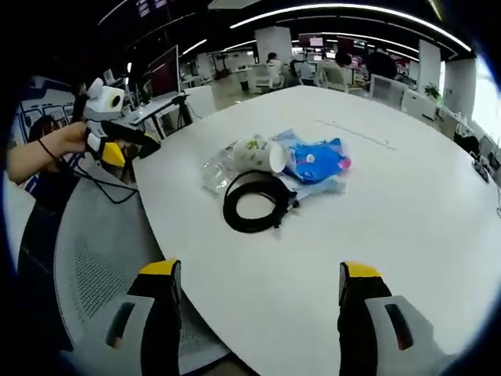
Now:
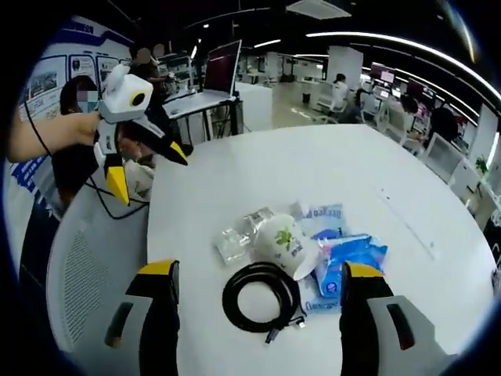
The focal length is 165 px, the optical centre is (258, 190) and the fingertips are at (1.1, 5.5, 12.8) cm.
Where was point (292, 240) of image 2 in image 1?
[259, 142]
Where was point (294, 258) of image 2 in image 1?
[264, 149]
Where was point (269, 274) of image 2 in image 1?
[254, 180]
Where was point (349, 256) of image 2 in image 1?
[310, 150]
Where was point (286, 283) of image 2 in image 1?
[270, 184]
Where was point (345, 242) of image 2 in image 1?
[305, 148]
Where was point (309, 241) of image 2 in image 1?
[272, 141]
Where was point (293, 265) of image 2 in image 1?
[266, 155]
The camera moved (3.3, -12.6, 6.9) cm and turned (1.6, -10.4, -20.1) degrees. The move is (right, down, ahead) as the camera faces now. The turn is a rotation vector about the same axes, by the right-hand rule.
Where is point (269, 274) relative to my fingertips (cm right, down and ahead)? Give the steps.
Match in image 1: (254, 180)
Lens distortion: too large to triangulate
Estimated depth ~ 23.4 cm
Right of the camera ~ 1.8 cm
Down from the camera ~ 13.1 cm
Offset = (right, down, depth) - fingertips = (1.8, 13.1, 23.4) - (1.1, 5.5, 12.8) = (0.7, 7.6, 10.6) cm
Between the fingers? no
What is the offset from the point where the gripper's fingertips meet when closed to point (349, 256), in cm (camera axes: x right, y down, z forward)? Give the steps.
Match in image 1: (310, 150)
Lens distortion: too large to triangulate
Estimated depth ~ 21.6 cm
Right of the camera ~ 14.3 cm
Down from the camera ~ 10.3 cm
Offset = (right, down, depth) - fingertips = (14.3, 10.3, 21.6) - (1.1, 5.5, 12.8) = (13.2, 4.8, 8.8) cm
Between the fingers? no
